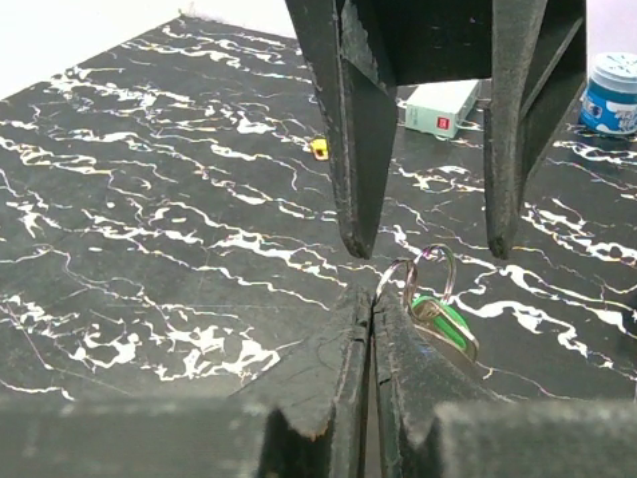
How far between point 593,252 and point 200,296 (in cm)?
31.5

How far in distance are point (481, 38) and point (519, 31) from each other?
0.053m

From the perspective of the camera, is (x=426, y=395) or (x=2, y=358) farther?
(x=2, y=358)

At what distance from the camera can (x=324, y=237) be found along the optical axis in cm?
48.4

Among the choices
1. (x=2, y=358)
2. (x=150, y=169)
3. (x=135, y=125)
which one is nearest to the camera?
(x=2, y=358)

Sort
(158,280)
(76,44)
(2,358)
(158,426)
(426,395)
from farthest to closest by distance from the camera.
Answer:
(76,44), (158,280), (2,358), (426,395), (158,426)

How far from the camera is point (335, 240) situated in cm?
48.1

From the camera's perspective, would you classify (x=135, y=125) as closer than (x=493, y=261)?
No

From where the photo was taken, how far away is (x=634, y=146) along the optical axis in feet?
1.910

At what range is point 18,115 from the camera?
2.172 ft

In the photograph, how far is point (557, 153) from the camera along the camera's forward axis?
0.576 metres

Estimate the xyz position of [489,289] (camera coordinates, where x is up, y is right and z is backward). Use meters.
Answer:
(-0.039, 0.130, -0.429)

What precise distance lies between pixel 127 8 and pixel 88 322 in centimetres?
56.1

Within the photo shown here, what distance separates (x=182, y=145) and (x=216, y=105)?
92 millimetres

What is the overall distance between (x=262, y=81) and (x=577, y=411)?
0.719m

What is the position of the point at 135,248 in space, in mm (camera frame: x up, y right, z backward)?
(-7, -145, -482)

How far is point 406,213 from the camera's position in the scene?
0.506 metres

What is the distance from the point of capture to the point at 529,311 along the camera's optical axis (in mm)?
411

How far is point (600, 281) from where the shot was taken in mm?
431

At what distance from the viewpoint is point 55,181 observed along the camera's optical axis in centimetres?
56.0

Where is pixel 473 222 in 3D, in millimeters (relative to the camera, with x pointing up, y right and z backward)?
(14, 135, -492)

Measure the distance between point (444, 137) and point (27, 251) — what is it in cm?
40.0
